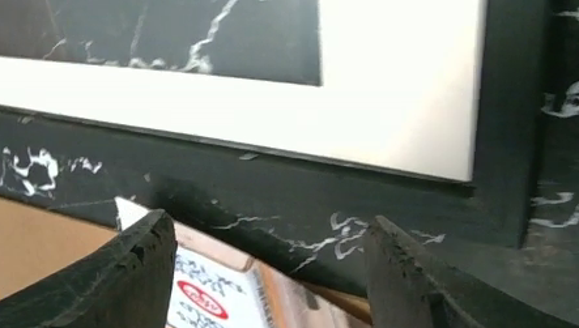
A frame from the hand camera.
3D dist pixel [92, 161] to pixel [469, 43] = 193 millimetres.
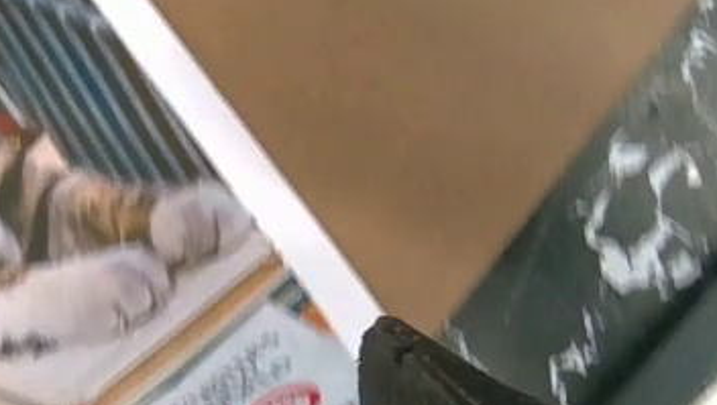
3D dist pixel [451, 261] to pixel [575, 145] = 48 millimetres.
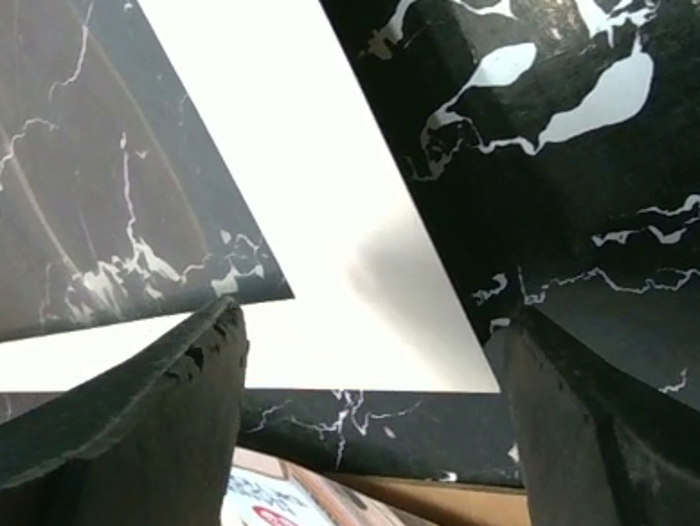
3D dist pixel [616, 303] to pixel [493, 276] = 27 millimetres.
